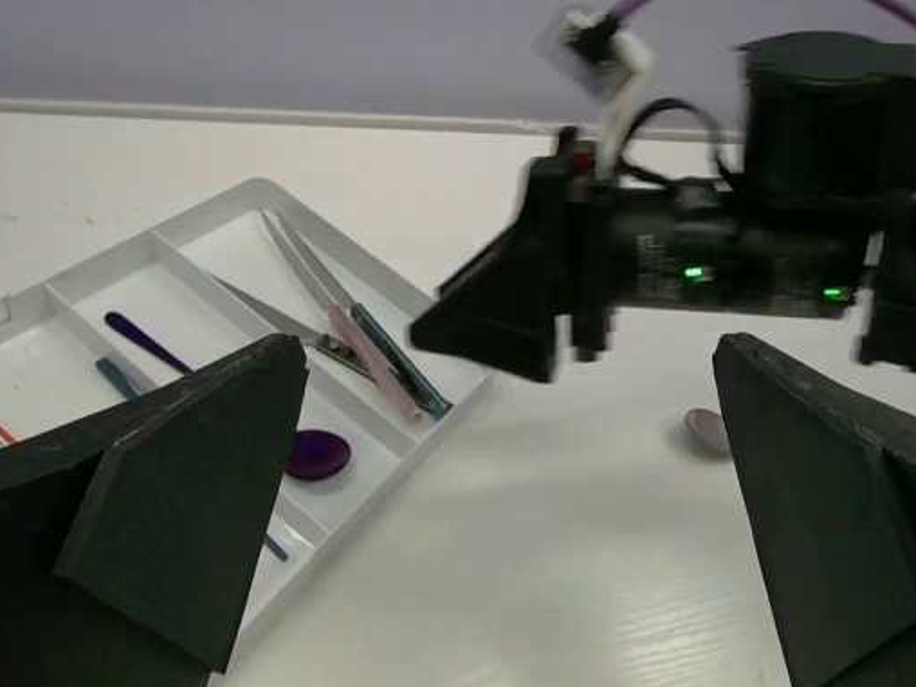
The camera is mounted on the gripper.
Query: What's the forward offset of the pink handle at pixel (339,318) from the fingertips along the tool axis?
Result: The approach depth from the fingertips to the pink handle at pixel (339,318) is about 22 cm.
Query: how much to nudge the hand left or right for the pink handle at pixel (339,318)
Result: The sideways correction needed to align the end effector with the pink handle at pixel (339,318) is 14 cm left.
